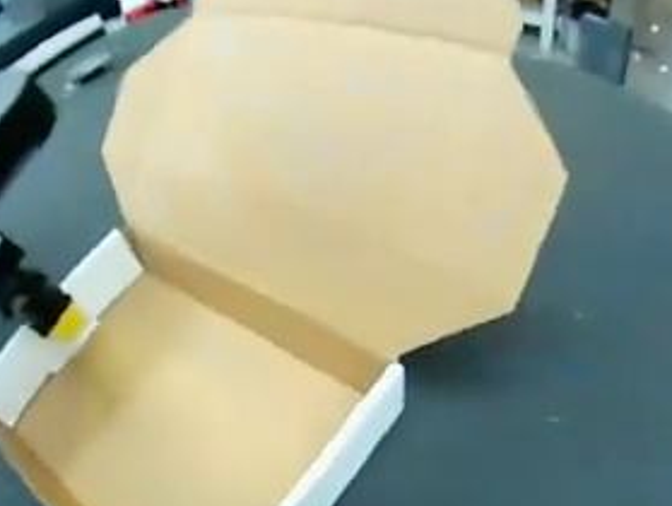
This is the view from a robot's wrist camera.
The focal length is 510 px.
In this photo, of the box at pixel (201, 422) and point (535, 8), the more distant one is point (535, 8).
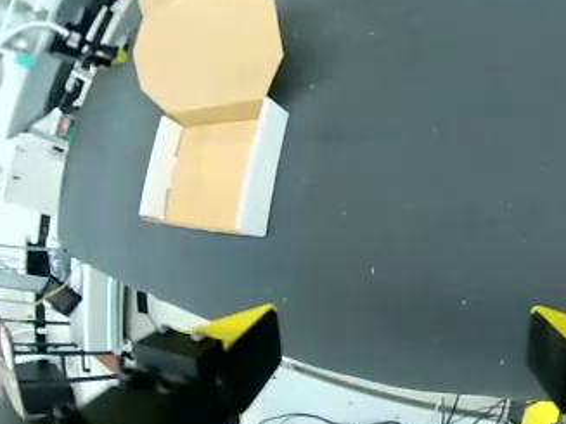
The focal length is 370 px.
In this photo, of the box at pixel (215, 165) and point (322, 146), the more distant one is the box at pixel (215, 165).
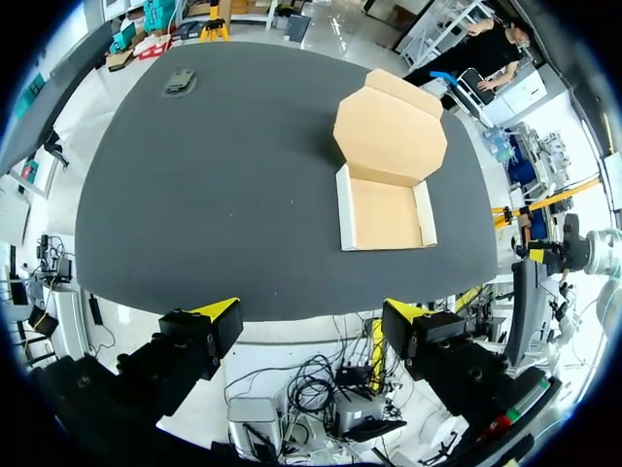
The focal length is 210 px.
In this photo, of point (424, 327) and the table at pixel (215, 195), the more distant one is the table at pixel (215, 195).
